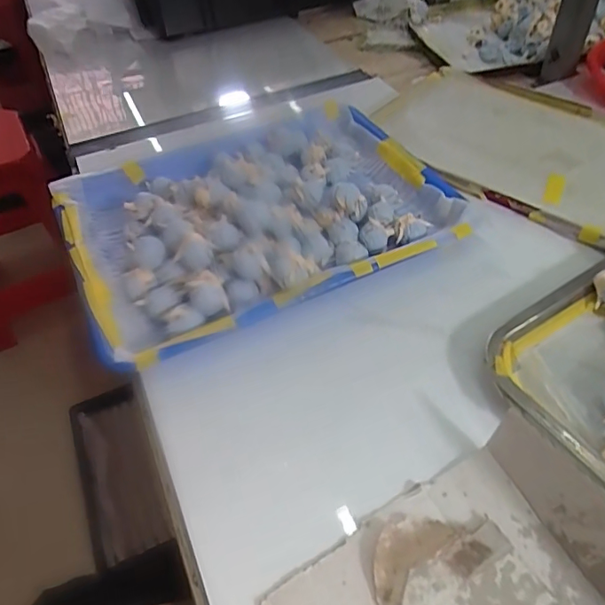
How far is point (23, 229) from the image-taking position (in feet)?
5.31

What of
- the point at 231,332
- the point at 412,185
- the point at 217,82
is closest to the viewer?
the point at 231,332

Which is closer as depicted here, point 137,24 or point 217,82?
point 137,24

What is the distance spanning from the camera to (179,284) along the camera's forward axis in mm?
394

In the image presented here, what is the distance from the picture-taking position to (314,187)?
1.468 ft

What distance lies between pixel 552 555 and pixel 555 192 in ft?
1.13

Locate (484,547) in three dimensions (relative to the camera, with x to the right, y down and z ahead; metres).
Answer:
(0.102, 0.137, 0.280)

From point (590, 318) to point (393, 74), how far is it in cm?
48.7

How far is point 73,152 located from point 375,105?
0.36m

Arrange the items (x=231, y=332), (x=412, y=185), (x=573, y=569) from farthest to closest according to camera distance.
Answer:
(x=412, y=185)
(x=231, y=332)
(x=573, y=569)

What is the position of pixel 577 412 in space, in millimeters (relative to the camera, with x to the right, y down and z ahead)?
(182, 73, 333)

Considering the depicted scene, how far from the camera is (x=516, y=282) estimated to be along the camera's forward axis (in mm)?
416

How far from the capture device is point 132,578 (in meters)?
0.39

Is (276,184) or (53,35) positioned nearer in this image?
(276,184)

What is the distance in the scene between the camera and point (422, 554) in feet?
0.92

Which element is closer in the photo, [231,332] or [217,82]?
[231,332]

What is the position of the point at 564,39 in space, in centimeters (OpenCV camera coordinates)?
(33.8, -33.9, 64.7)

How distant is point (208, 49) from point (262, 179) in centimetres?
69.6

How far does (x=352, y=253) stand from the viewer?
16.65 inches

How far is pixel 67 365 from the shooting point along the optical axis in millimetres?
1485

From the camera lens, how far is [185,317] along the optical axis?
374 millimetres

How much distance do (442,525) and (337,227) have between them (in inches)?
9.79
